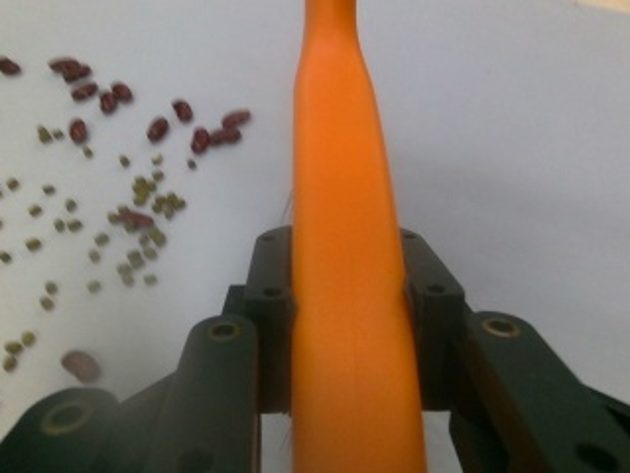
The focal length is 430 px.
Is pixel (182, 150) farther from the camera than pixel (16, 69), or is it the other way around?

pixel (16, 69)

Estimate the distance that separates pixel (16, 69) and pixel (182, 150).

0.13 m

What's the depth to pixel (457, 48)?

0.24 m

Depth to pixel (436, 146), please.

0.20 m

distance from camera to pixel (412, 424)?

0.07 m

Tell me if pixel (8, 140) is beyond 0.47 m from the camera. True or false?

false

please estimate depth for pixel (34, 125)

0.22 m

